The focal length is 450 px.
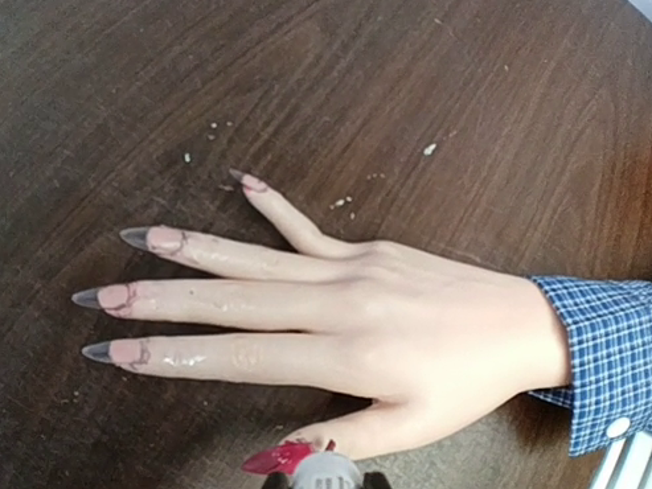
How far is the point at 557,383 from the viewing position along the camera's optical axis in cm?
17.1

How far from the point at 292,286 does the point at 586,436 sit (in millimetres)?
149

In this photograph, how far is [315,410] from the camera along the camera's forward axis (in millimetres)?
179

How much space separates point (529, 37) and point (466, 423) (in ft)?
0.91

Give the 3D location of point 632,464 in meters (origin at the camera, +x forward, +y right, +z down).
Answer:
(0.201, 0.185, 0.130)

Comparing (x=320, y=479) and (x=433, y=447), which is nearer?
(x=320, y=479)

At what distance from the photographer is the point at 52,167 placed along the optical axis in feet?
0.61

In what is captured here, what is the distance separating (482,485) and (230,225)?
0.17m

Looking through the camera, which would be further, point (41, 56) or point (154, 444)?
point (41, 56)

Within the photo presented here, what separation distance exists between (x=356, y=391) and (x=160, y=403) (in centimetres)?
8.1

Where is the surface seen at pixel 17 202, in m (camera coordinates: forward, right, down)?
(0.177, -0.146, -0.021)

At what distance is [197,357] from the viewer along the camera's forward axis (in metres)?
0.14

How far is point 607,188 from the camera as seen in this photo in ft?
0.84

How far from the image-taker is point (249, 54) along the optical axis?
0.745ft

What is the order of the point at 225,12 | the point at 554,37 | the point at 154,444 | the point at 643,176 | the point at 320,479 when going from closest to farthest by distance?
the point at 320,479 → the point at 154,444 → the point at 225,12 → the point at 643,176 → the point at 554,37

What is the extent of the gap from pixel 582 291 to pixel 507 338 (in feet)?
0.16

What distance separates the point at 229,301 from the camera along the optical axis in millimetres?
152

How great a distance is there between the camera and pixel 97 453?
0.15 m

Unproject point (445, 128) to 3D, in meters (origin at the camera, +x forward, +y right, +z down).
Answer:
(0.238, 0.067, -0.065)

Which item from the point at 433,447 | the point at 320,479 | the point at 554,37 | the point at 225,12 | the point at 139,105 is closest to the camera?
the point at 320,479

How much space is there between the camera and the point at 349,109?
229 millimetres

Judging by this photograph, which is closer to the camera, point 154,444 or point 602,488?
point 154,444
